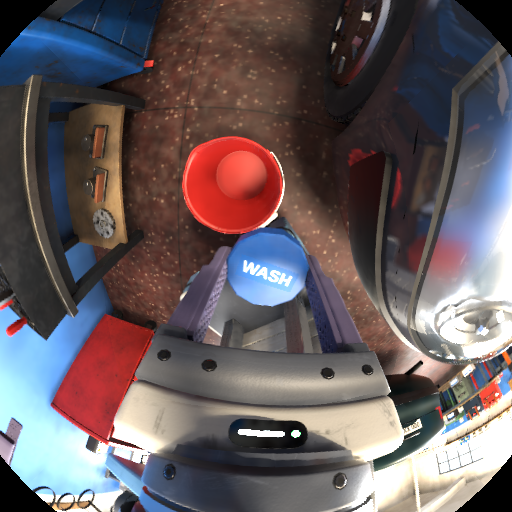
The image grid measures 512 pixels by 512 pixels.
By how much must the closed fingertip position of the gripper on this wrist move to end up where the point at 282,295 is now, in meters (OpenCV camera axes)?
(0.011, 0.028, -0.017)

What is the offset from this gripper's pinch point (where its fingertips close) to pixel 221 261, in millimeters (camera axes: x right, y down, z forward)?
(-35, 1, -29)

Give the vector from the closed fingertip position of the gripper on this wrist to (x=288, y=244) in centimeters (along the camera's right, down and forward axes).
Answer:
(1.3, -1.1, -3.5)

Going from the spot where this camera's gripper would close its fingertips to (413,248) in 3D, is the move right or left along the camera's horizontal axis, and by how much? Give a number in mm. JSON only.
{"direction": "right", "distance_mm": 166}

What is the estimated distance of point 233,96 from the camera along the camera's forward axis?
1.849 ft

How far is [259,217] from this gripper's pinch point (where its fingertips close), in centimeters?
43.4

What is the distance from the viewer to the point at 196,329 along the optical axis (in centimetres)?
7.9

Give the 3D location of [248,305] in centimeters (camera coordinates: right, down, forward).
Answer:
(-3.0, 20.1, 77.4)

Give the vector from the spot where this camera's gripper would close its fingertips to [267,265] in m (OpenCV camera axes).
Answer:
(-0.002, 0.004, -0.027)

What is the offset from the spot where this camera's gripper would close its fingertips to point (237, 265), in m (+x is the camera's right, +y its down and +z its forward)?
(-0.023, 0.004, -0.025)

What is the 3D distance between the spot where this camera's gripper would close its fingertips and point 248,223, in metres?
0.438

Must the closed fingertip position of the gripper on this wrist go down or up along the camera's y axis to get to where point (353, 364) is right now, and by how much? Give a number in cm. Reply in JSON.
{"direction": "down", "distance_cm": 3.4}

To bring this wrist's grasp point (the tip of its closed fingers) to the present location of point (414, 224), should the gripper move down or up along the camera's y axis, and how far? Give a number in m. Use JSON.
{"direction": "up", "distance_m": 0.037}

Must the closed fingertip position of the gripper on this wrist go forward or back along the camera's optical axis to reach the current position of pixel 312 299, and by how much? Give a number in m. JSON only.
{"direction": "back", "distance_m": 0.044}

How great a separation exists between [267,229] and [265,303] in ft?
0.196

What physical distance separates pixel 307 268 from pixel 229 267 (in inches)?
2.27

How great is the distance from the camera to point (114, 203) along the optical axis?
64.2 cm

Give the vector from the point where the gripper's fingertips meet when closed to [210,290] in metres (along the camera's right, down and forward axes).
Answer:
(-0.035, 0.016, -0.062)

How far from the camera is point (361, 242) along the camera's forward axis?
0.909ft

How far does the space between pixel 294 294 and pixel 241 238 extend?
2.37 inches
